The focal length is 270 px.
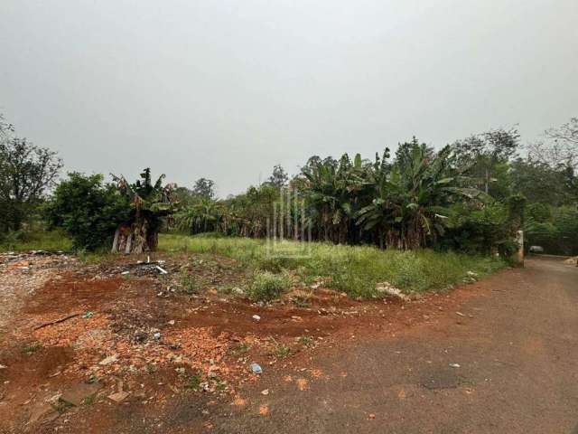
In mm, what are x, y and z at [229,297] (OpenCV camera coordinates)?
(-1054, 1424, 4891)

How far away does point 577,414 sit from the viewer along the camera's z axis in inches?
87.2

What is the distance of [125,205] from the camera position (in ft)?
25.3

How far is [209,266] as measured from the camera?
6.71m

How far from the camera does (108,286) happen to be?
5.02m

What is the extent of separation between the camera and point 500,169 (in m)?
20.0

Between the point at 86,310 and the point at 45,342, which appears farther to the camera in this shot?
the point at 86,310

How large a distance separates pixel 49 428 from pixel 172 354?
1.09 m

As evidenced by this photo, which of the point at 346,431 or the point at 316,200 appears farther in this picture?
the point at 316,200

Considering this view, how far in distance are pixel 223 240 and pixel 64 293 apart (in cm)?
960

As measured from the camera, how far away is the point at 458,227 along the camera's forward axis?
37.2ft

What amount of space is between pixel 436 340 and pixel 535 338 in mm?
1444

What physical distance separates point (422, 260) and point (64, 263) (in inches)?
369

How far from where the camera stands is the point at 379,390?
253 centimetres

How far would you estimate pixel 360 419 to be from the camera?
2164 millimetres

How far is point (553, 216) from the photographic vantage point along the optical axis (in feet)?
59.2

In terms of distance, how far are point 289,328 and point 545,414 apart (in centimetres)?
263

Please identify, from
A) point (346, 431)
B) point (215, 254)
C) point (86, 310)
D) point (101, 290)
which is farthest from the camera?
point (215, 254)

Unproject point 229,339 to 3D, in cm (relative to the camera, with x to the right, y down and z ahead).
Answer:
(-74, 153, 343)

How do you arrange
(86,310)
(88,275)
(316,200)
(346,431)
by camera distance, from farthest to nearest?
1. (316,200)
2. (88,275)
3. (86,310)
4. (346,431)

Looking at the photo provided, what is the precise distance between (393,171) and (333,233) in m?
4.38

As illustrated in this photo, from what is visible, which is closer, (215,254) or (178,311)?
(178,311)

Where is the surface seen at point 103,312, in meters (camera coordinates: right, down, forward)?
(-2.66, 1.37, 3.94)
